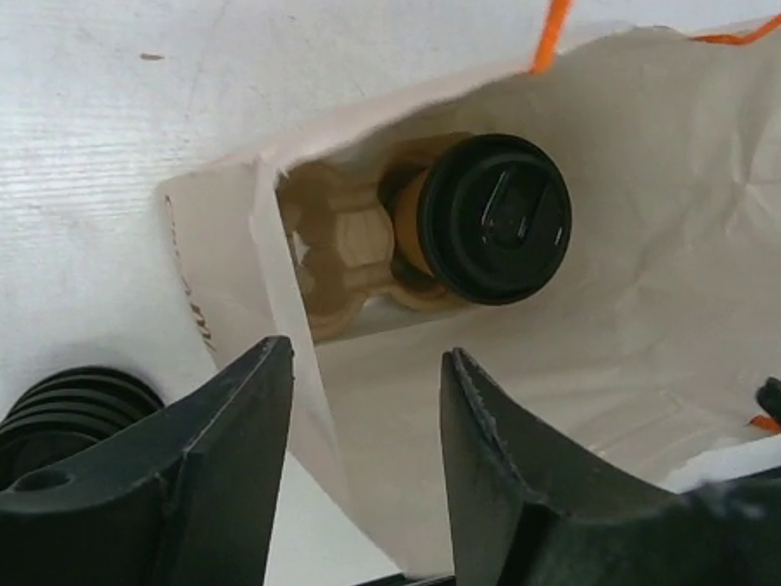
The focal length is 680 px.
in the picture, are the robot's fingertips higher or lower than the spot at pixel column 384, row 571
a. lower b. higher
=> b. higher
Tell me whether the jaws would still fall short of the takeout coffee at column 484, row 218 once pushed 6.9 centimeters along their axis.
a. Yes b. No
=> a. Yes
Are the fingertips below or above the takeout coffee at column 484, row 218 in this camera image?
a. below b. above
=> a. below
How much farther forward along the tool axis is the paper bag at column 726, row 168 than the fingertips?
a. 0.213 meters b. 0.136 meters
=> b. 0.136 meters
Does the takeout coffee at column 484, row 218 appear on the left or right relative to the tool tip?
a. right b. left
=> a. right
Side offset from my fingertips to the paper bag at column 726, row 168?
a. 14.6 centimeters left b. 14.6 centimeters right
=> b. 14.6 centimeters right
